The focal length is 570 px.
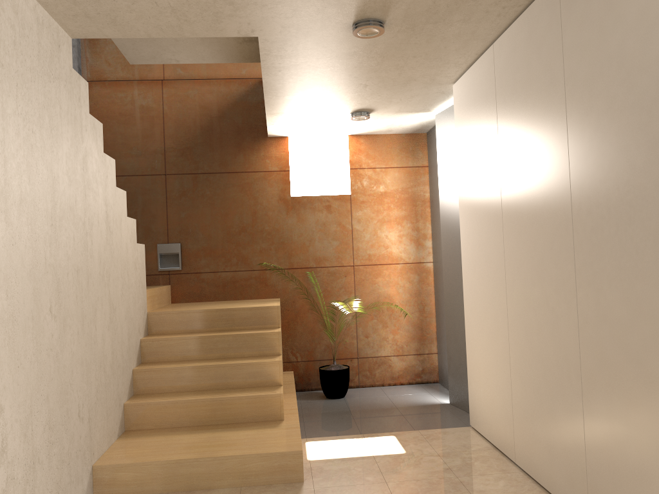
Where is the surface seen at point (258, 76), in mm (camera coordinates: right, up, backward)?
(-718, 1720, -5765)

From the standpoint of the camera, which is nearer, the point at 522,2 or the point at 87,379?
the point at 522,2

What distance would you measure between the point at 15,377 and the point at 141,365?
6.32 ft

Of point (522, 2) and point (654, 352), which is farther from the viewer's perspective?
point (522, 2)

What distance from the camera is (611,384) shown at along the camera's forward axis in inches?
90.8

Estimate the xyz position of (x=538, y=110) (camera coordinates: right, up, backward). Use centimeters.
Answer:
(104, 68, -284)

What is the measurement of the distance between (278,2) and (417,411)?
333 centimetres

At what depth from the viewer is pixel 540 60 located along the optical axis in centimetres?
279

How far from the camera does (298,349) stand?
562cm

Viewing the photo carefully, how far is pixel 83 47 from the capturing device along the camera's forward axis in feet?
18.5

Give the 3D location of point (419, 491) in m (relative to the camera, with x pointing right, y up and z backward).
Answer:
(0.47, -1.29, -3.02)

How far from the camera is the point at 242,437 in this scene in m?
3.50

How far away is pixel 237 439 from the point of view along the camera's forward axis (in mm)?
3481

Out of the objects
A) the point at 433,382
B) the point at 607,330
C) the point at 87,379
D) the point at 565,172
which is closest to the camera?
the point at 607,330

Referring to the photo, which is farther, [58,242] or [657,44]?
[58,242]

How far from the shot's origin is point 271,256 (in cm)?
562

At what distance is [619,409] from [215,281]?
4.02m

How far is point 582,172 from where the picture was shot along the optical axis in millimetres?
2460

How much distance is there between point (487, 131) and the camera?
353 cm

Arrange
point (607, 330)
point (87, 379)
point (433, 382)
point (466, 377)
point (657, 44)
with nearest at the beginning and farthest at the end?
point (657, 44), point (607, 330), point (87, 379), point (466, 377), point (433, 382)

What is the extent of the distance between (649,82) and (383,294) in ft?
12.8

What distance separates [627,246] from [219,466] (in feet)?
7.72

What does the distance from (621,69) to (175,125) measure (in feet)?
14.2
